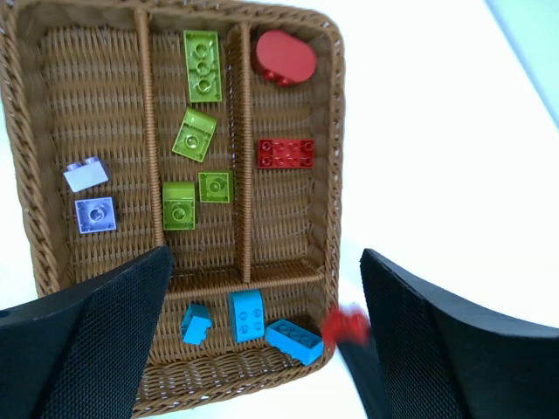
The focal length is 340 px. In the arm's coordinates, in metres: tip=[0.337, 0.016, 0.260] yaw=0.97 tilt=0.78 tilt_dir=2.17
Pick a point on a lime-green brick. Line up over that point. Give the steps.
Lime-green brick: at (179, 195)
Where the gripper would land: (202, 194)
Error right in the image ≈ -0.024 m
Error up in the image ≈ 0.000 m
Image right, in the arm's axes = (cos(yaw), sin(yaw)) = (cos(0.97), sin(0.97)) = (0.565, 0.825)
Image up, in the arm's axes = (-sin(yaw), cos(yaw)) = (-0.825, 0.565)
Move = error right * image right + error up * image up = -0.024 * (0.565, 0.825) + 0.000 * (-0.825, 0.565) = (-0.014, -0.020) m
Target = tip + move = (0.337, 0.016) + (-0.014, -0.020) = (0.323, -0.004) m
Distance to move = sqrt((-0.014)^2 + (-0.020)^2) = 0.024 m
Lined up before moving (within 0.02 m)? 0.024 >= 0.02, so no
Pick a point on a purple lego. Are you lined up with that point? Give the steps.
Purple lego: at (96, 213)
Where the gripper would land: (202, 194)
Error right in the image ≈ -0.101 m
Error up in the image ≈ -0.015 m
Image right, in the arm's axes = (cos(yaw), sin(yaw)) = (cos(0.97), sin(0.97)) = (0.565, 0.825)
Image up, in the arm's axes = (-sin(yaw), cos(yaw)) = (-0.825, 0.565)
Move = error right * image right + error up * image up = -0.101 * (0.565, 0.825) + (-0.015) * (-0.825, 0.565) = (-0.045, -0.092) m
Target = tip + move = (0.337, 0.016) + (-0.045, -0.092) = (0.292, -0.076) m
Distance to move = sqrt((-0.045)^2 + (-0.092)^2) = 0.102 m
Lined up (within 0.02 m)? 0.102 >= 0.02, so no
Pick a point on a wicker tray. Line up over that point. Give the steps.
Wicker tray: at (93, 72)
Where the gripper would land: (202, 194)
Error right in the image ≈ -0.097 m
Error up in the image ≈ 0.118 m
Image right, in the arm's axes = (cos(yaw), sin(yaw)) = (cos(0.97), sin(0.97)) = (0.565, 0.825)
Image up, in the arm's axes = (-sin(yaw), cos(yaw)) = (-0.825, 0.565)
Move = error right * image right + error up * image up = -0.097 * (0.565, 0.825) + 0.118 * (-0.825, 0.565) = (-0.152, -0.013) m
Target = tip + move = (0.337, 0.016) + (-0.152, -0.013) = (0.185, 0.003) m
Distance to move = sqrt((-0.152)^2 + (-0.013)^2) = 0.153 m
Lined up before moving (within 0.02 m)? 0.153 >= 0.02, so no
